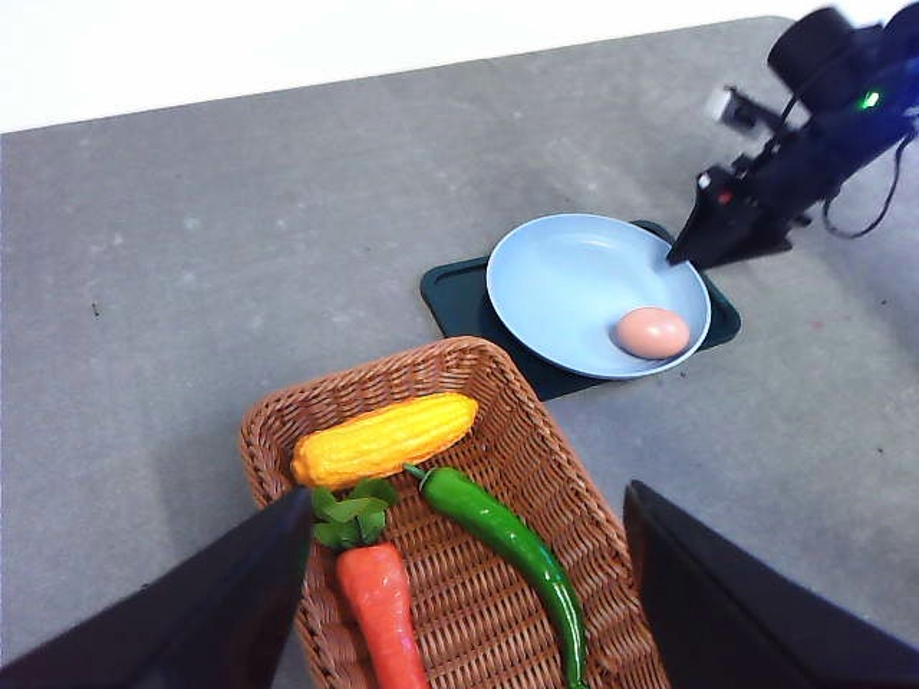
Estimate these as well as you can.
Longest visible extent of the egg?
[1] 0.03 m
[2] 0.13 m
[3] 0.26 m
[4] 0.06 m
[4]

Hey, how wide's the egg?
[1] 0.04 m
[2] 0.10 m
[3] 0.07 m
[1]

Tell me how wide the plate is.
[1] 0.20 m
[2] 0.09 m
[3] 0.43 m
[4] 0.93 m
[1]

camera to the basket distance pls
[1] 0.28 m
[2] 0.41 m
[2]

